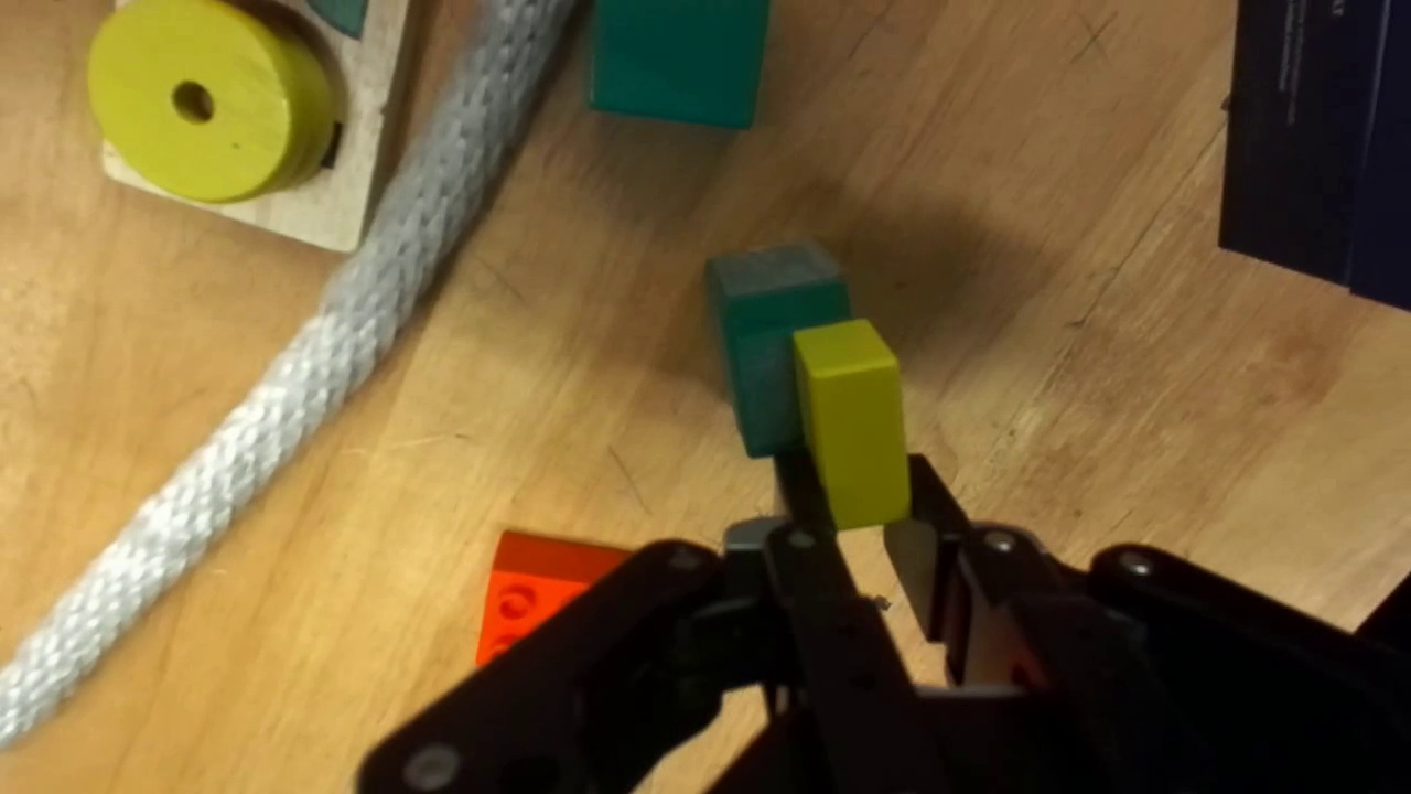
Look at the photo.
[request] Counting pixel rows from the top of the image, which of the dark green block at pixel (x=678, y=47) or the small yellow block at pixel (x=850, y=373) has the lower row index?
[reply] the dark green block
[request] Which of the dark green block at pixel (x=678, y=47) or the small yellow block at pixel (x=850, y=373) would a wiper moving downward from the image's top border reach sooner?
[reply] the dark green block
